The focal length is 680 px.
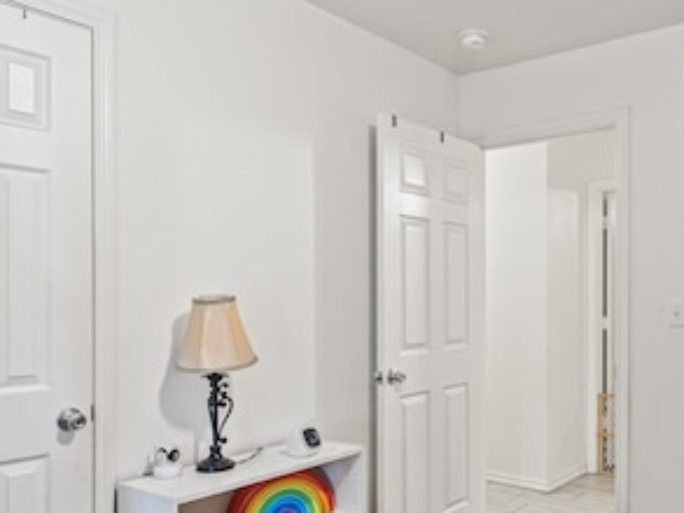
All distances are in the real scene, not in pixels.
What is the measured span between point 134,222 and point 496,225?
2.73 m

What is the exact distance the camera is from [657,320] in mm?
2665

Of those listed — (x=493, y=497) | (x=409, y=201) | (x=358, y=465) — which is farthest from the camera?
(x=493, y=497)

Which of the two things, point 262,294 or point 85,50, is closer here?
point 85,50

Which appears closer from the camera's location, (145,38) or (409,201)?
(145,38)

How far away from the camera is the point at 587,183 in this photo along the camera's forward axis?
14.8 feet

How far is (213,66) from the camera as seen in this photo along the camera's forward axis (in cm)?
244

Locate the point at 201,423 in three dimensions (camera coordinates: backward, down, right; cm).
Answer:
(-233, 56, -45)

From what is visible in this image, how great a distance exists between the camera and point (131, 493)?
2.02 metres

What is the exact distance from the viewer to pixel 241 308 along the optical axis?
8.06 ft

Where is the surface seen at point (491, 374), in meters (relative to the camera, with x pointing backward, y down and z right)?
(-4.36, 0.79, 1.00)

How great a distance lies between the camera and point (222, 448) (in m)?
2.36

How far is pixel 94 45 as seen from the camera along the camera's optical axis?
7.02 ft

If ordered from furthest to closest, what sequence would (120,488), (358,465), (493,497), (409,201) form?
(493,497), (409,201), (358,465), (120,488)

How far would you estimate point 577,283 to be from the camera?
4.43 metres

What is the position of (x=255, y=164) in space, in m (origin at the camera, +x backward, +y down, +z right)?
(-2.53, -0.32, -0.29)

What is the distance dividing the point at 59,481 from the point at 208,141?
1142mm

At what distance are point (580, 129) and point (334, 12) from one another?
1177mm

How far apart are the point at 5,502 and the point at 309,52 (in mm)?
1831

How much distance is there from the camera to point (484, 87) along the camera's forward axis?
337 cm

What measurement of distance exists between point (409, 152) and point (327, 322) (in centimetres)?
81

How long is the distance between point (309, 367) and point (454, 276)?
873 mm

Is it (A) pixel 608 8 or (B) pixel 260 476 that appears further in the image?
(A) pixel 608 8
